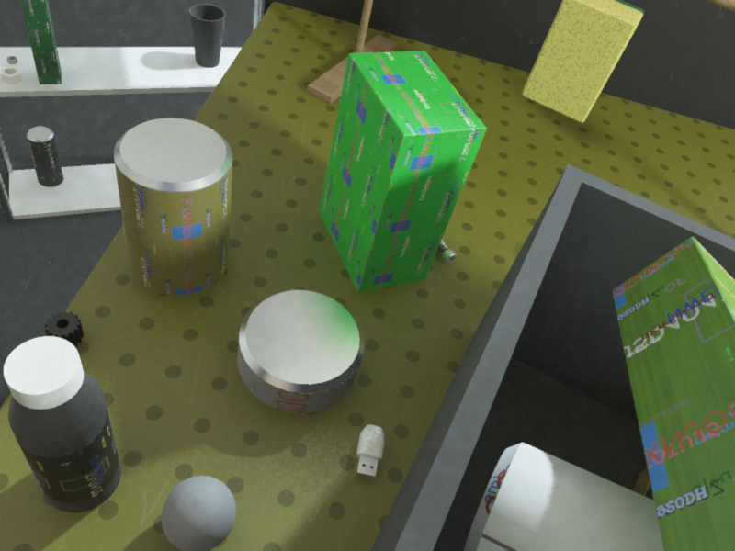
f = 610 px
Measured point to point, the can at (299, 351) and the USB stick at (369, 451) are 3.1 inches apart.
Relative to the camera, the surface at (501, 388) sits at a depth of 18.0 inches.
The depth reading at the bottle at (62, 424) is 11.1 inches.
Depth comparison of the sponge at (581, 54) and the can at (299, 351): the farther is the sponge.
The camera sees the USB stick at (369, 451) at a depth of 15.6 inches.
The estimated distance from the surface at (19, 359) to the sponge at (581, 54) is 19.6 inches.
